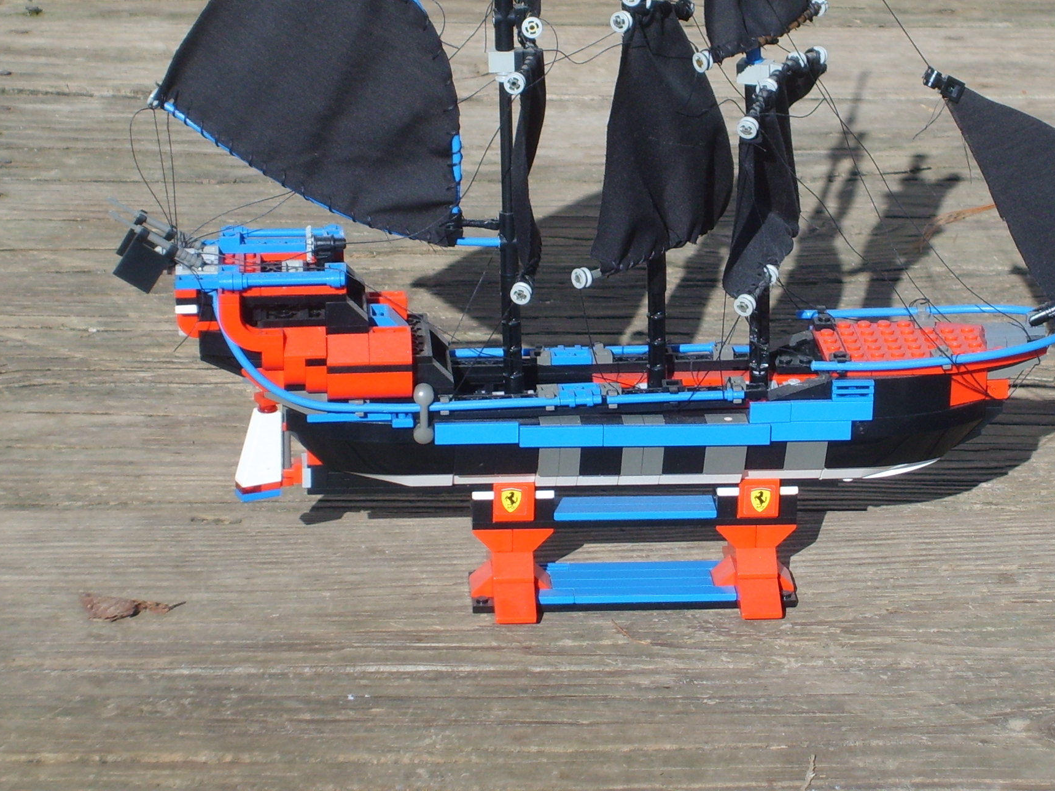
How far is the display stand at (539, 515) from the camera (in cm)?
145.8
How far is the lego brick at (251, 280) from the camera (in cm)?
138.3
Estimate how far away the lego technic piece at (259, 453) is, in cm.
143.6
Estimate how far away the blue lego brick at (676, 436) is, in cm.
141.1
